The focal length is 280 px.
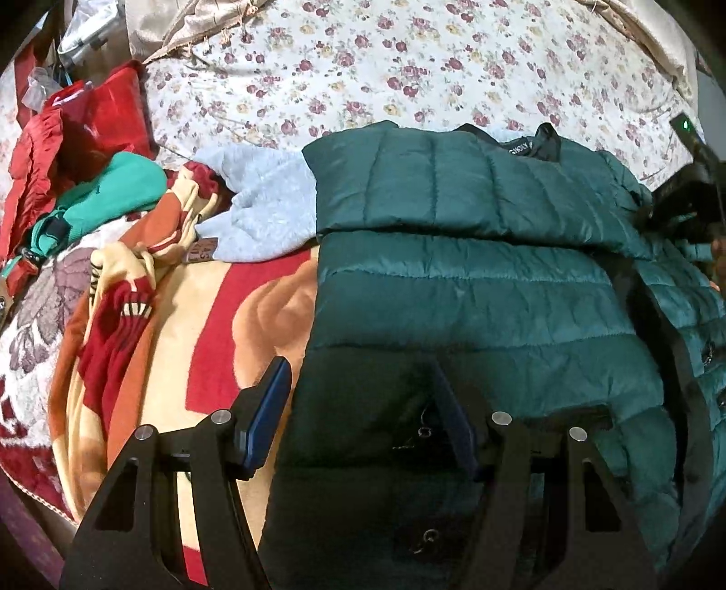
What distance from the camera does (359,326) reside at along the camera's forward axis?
0.13m

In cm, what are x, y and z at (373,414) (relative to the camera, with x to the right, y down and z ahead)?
(0.5, 4.5, 10.1)

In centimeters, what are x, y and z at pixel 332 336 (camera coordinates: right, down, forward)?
(-1.2, 1.7, 12.4)

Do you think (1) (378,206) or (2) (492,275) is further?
(1) (378,206)

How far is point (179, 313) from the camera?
21.7 cm

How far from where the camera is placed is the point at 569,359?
109 mm

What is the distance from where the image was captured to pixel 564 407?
9.3cm

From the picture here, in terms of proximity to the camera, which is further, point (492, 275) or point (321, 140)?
point (321, 140)

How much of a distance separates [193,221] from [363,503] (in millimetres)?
356

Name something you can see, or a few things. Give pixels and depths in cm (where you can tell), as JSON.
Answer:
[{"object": "floral bedsheet", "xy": [409, 59], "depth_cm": 32.7}, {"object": "green puffer jacket", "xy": [477, 291], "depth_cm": 14.5}, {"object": "red jacket", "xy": [59, 136]}, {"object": "teal garment", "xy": [114, 195]}]

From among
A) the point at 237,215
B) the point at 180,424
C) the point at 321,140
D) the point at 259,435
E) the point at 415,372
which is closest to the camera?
the point at 259,435

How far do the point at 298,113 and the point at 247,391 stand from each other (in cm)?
43.9

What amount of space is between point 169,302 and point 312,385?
211 millimetres

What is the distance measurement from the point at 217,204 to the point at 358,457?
0.38 meters

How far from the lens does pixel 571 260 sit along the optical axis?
6.43 inches

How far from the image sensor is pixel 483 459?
61 millimetres

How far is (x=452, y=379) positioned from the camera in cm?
9.3

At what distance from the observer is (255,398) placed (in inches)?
3.37
